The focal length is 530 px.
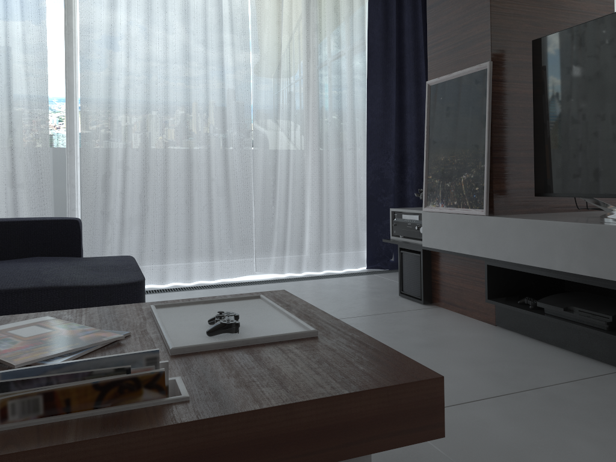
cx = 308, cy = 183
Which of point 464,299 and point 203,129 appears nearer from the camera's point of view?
point 464,299

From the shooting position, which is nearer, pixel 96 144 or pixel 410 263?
pixel 410 263

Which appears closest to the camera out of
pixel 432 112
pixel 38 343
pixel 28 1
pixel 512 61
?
pixel 38 343

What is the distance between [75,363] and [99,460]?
15 cm

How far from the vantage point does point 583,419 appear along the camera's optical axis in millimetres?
1462

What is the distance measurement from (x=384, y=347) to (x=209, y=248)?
2.71m

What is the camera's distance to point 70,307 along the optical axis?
1991 mm

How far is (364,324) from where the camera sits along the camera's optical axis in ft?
8.15

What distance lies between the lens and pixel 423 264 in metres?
2.86

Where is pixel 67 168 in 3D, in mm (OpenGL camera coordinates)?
(-1553, 100, -3425)

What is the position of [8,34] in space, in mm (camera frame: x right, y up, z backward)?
(-1801, 895, -3192)

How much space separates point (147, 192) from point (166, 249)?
1.29 ft

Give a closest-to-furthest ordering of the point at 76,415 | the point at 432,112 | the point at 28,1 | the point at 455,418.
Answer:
the point at 76,415 → the point at 455,418 → the point at 432,112 → the point at 28,1

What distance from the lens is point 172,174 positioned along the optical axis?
11.7 ft

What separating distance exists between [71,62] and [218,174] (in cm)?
118

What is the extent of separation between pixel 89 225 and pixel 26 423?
283cm

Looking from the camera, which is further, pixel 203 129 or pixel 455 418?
pixel 203 129

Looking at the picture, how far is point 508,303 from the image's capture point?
2.30 m

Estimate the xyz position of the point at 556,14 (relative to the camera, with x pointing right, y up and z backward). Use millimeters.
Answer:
(1200, 819, -2569)

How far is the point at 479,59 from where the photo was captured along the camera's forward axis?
98.3 inches

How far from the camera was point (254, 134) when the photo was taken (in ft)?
12.3

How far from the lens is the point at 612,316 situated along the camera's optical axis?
1.84m

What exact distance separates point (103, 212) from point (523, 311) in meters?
2.49
